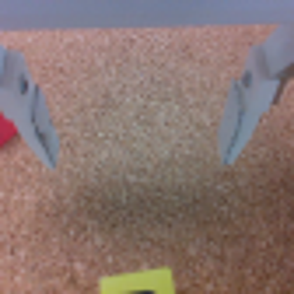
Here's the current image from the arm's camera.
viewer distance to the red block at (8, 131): 26.7 centimetres
